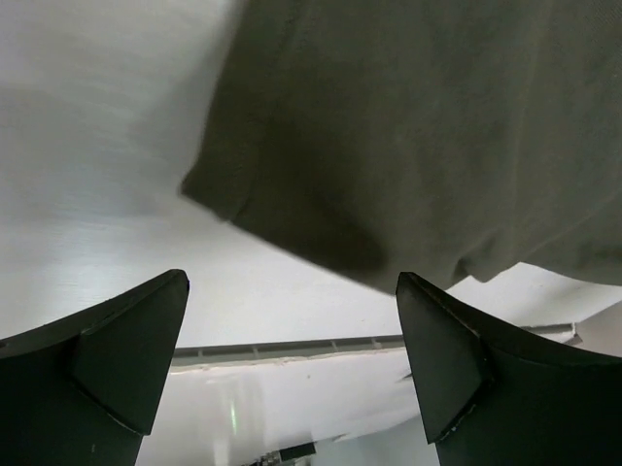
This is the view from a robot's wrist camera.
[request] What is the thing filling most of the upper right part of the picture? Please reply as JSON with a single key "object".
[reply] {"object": "dark olive-grey fabric"}
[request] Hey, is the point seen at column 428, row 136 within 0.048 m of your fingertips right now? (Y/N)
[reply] N
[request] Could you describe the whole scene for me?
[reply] A piece of dark cloth with a visible seam near its edge is spread over a pale, slightly shiny surface. Two dark gripper fingers reach in from the lower left and lower right corners. Below the cloth, a grey strip runs along the edge of the surface, with a glossy white area beyond it.
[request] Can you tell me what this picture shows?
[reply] A wrist or hand-held camera looks past two dark gripper fingers at a dark olive-grey piece of fabric lying on a pale, smooth surface.
